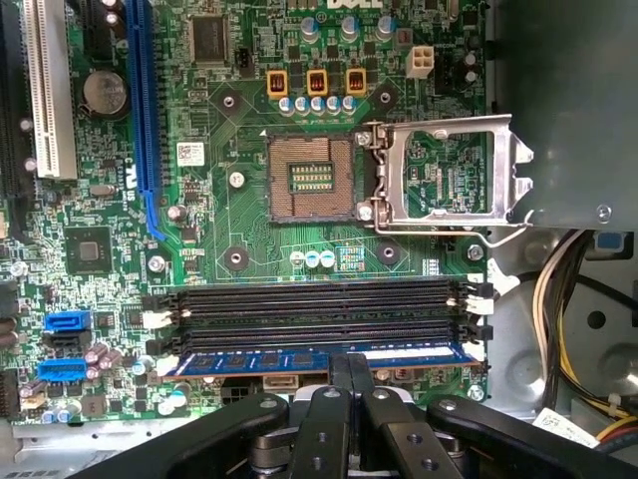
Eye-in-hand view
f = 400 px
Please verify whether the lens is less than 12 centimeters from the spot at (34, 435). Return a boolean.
False
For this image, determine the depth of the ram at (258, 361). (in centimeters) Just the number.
18.2
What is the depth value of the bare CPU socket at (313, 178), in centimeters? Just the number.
19.1
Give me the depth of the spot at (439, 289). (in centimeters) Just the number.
19.4
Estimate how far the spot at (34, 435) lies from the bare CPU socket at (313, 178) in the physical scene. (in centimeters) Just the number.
20.0
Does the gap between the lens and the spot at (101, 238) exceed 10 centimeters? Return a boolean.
True
